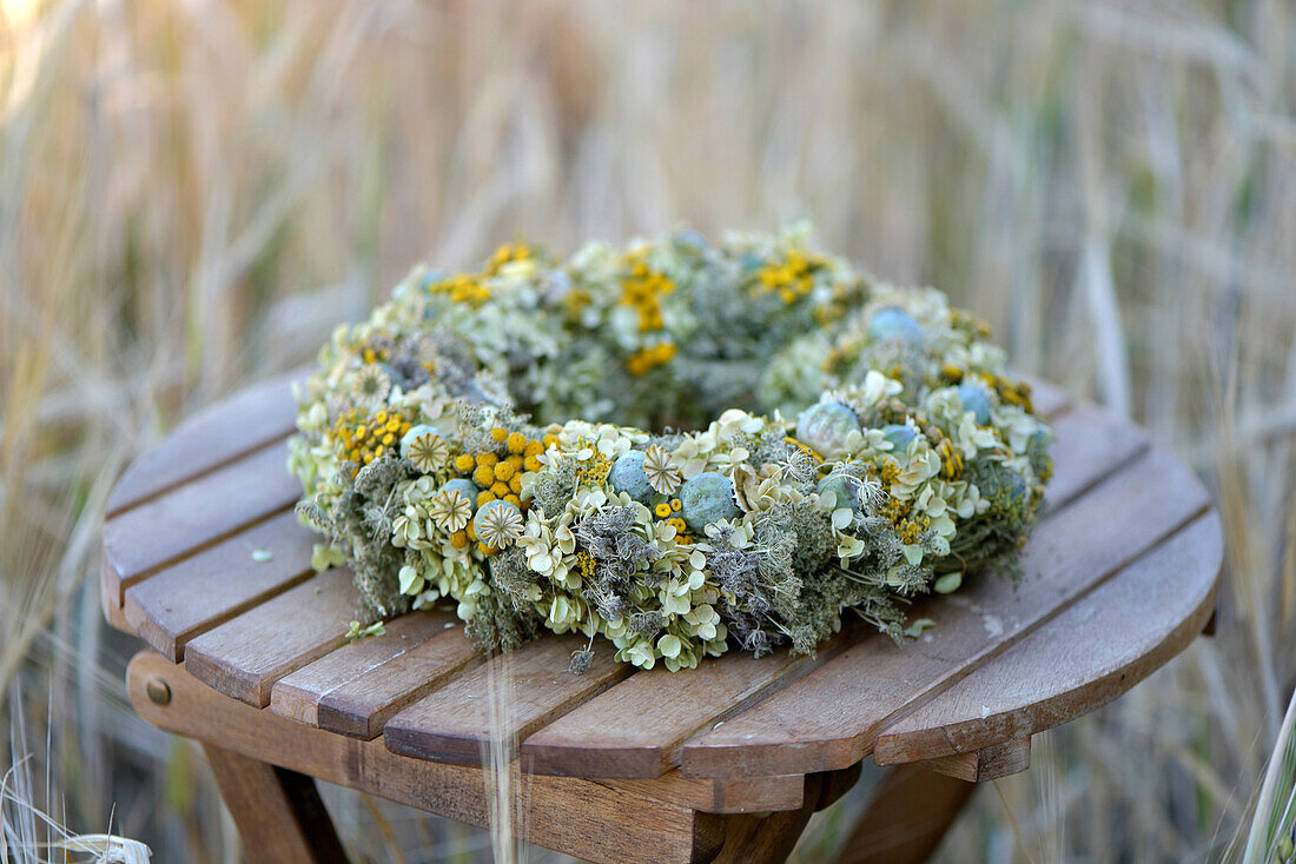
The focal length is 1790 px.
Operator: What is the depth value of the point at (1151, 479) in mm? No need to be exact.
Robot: 877
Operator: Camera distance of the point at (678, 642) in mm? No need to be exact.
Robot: 703
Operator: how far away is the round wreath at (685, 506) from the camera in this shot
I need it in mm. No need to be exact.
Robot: 705
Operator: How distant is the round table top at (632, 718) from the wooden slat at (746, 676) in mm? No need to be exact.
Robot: 56
